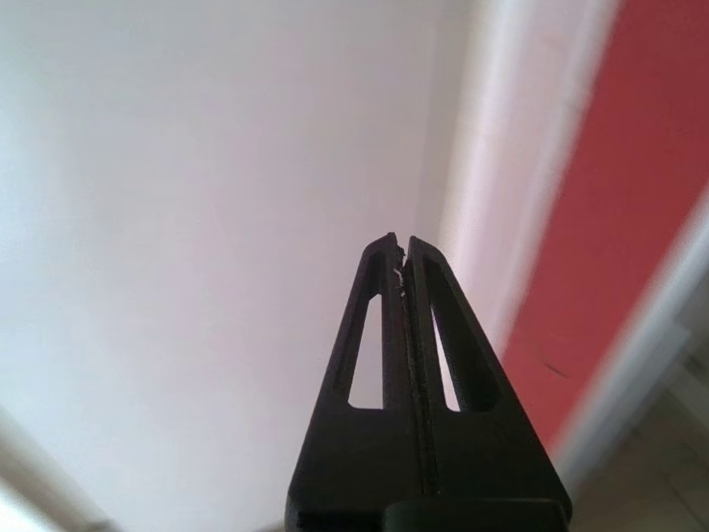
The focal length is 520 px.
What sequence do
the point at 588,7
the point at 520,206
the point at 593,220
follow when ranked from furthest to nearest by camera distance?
the point at 520,206
the point at 593,220
the point at 588,7

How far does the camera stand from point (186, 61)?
38.5 cm

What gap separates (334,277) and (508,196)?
21.1 cm

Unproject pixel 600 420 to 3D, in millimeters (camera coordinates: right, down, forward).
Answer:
(290, 183, 610)

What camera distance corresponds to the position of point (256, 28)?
1.278ft

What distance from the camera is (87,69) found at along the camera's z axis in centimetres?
36.2

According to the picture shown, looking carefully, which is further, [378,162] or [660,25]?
[378,162]

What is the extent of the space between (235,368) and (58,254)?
25.4 centimetres

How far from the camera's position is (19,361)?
0.497 metres

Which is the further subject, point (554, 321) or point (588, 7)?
point (554, 321)

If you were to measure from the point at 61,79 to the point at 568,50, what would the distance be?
0.415 meters

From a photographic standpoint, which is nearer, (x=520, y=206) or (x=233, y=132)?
(x=233, y=132)

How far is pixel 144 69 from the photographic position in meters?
0.377

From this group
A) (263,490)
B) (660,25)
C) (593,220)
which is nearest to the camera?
(660,25)

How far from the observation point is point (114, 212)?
0.438 meters

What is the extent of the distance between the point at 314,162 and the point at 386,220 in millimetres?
119

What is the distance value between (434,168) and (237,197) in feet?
0.679

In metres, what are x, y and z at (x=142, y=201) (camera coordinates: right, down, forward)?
(-0.180, -0.054, 0.441)

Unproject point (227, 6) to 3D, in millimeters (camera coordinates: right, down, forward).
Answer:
(-91, -184, 372)

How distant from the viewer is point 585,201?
51.4 cm

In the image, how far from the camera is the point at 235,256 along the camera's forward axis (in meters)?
0.519

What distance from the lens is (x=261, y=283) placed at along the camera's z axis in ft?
1.822

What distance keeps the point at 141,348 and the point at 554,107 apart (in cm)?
48.5
